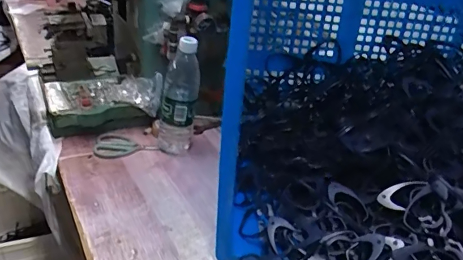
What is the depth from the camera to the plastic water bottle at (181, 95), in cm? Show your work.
Edges: (189, 36), (172, 154)
Real span across the view ≈ 22.8 cm
Span in pixels = √((189 - 172)² + (154 - 36)²) = 119 px
Focal length ≈ 440 px
Distance from the camera = focal length · real span / span in pixels = 440 · 22.8 / 119 = 84.3 cm
